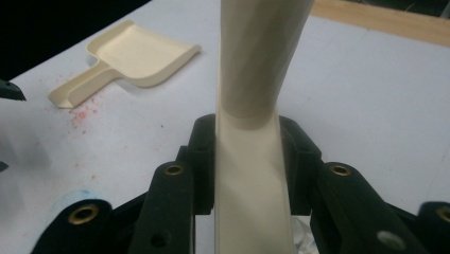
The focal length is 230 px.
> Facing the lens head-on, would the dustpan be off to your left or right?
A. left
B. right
B.
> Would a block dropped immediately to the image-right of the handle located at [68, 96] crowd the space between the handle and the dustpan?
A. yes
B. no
A.
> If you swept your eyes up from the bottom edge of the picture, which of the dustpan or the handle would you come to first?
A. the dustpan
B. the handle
B.
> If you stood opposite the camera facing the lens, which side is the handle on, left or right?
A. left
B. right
B.
